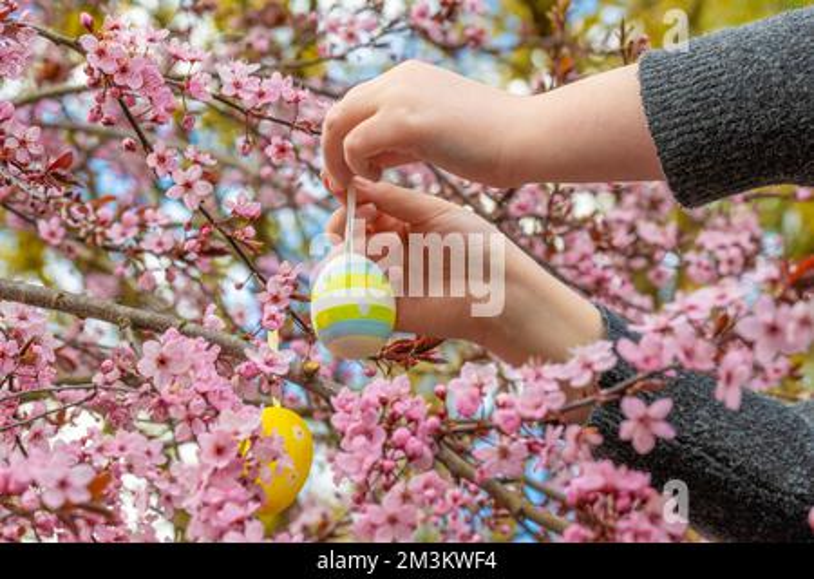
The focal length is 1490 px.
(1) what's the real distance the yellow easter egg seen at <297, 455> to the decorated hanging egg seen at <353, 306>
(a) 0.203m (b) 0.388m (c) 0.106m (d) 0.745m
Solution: c
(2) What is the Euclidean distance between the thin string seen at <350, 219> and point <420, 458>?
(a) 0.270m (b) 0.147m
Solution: b
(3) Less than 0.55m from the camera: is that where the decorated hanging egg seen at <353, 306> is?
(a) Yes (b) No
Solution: b
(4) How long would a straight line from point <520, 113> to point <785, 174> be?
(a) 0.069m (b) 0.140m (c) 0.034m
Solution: b
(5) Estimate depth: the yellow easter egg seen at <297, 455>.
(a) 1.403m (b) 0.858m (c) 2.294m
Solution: b
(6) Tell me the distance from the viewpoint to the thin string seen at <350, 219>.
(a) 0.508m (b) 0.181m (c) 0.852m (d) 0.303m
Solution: c
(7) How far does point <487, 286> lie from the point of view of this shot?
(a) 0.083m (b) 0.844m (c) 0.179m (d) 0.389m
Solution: b
